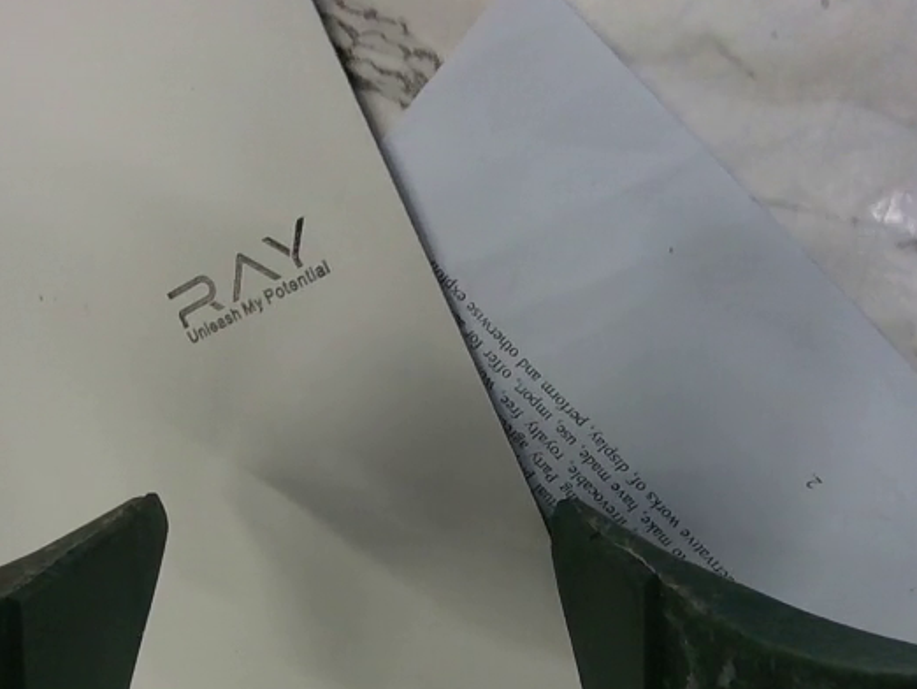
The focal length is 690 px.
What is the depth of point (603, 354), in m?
0.133
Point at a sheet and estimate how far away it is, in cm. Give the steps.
Pixel: (685, 380)
Endpoints: (535, 495), (796, 247)
Size in the image = sqrt((796 - 535)**2 + (495 - 247)**2) = 360 px
Real size ~ 6.7 cm
Distance = focal length * real size / size in the image = 690 * 6.7 / 360 = 12.8 cm
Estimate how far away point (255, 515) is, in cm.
17.9
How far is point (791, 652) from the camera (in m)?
0.066
